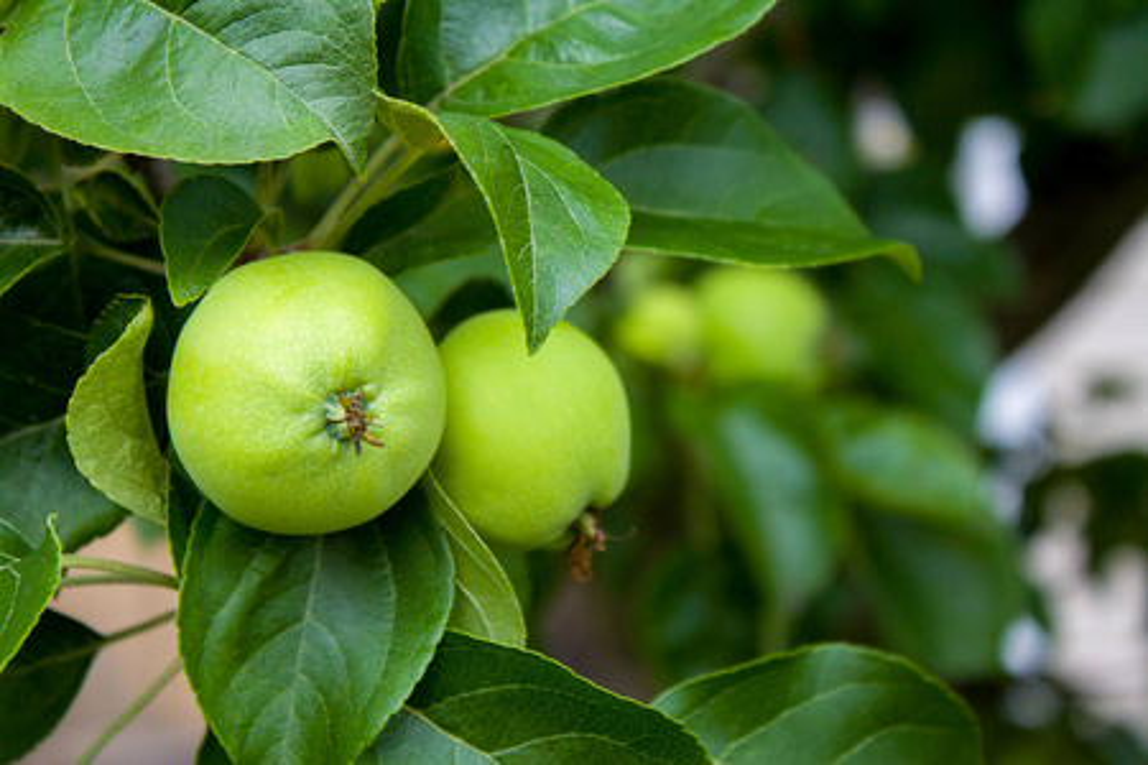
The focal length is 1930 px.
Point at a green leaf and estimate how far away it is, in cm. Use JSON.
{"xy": [715, 179], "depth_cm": 41.6}
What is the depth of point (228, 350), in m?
0.337
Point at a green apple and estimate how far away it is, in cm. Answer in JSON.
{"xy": [304, 393], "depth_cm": 33.7}
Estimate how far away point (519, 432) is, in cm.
36.4
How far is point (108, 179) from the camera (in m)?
0.364
